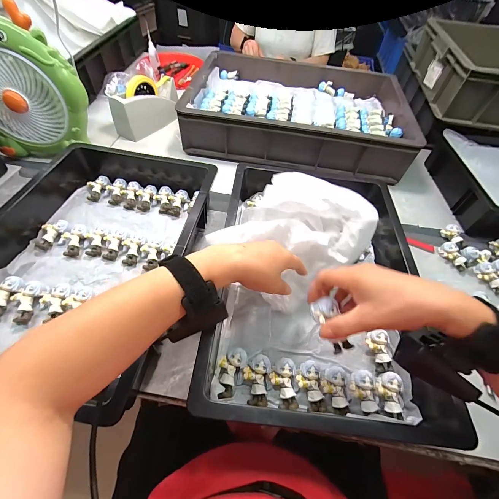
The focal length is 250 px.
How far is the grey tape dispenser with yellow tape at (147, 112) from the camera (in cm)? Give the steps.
Edges: (107, 100), (177, 100)
Actual span: about 19.9 cm
Span in pixels = 177 - 107 = 70 px
Depth = focal length * actual span / span in pixels = 250 * 19.9 / 70 = 71.1 cm
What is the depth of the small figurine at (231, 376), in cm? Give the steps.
Edges: (238, 347), (219, 399)
Actual span: about 8.0 cm
Span in pixels = sqrt((238 - 219)^2 + (399 - 347)^2) = 55 px
Depth = focal length * actual span / span in pixels = 250 * 8.0 / 55 = 36.4 cm
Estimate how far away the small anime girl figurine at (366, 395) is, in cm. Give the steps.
Edges: (358, 370), (367, 415)
Actual span: about 6.6 cm
Span in pixels = sqrt((367 - 358)^2 + (415 - 370)^2) = 46 px
Depth = focal length * actual span / span in pixels = 250 * 6.6 / 46 = 35.9 cm
